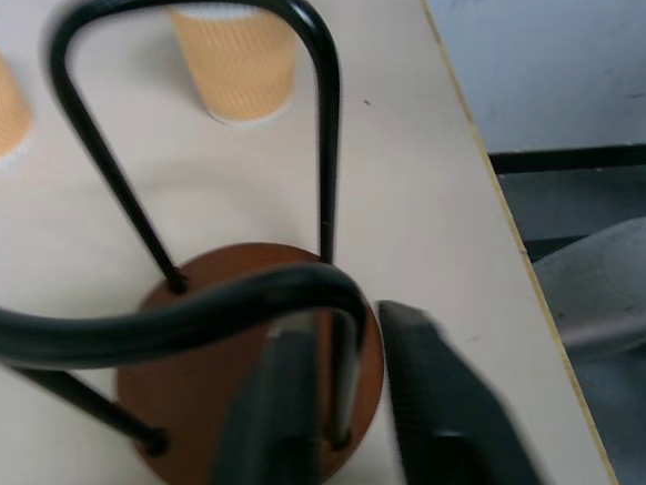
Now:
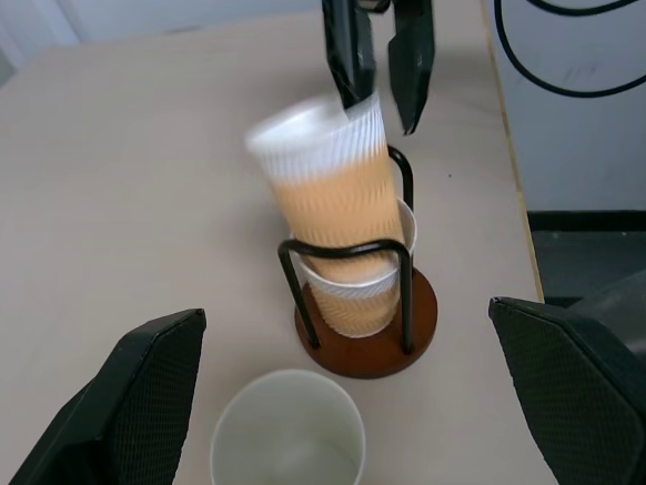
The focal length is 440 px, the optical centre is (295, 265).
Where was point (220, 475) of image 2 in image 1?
out of view
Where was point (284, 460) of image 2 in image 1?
out of view
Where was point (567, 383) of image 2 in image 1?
on the gripper
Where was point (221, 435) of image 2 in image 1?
out of view
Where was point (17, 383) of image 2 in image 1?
out of view
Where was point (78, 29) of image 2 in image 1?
out of view
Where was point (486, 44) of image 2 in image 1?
out of view
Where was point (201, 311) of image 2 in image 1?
on the gripper
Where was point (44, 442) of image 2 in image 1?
on the gripper
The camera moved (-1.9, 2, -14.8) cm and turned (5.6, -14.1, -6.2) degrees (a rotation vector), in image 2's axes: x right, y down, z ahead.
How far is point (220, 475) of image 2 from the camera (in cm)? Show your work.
Match in image 1: out of view, so can't triangulate
Estimated depth ≈ 19.6 cm
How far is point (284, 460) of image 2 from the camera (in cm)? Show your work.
Match in image 1: out of view, so can't triangulate
Estimated depth ≈ 26.3 cm
